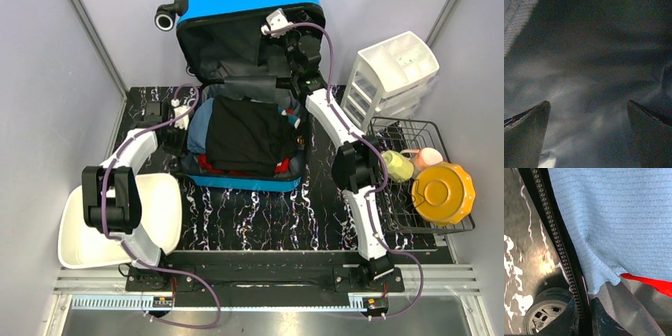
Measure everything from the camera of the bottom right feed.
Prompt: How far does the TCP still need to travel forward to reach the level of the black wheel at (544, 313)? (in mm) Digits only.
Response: 19

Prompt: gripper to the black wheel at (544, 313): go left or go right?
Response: left

